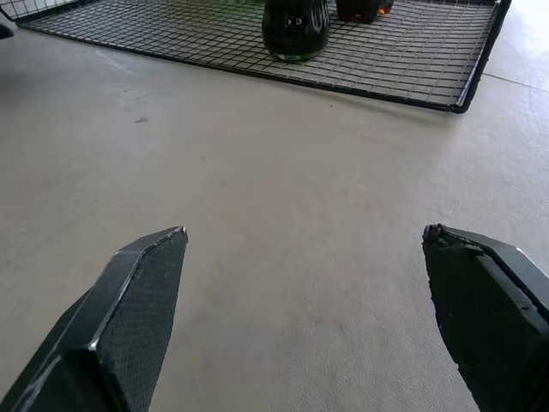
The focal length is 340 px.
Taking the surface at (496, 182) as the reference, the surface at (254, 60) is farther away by 121mm.
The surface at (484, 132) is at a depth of 198mm.
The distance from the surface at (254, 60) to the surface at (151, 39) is 128mm.
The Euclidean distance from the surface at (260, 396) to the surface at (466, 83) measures 243mm.
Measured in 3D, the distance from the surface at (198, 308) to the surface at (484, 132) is 187mm.
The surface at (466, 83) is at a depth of 237mm.
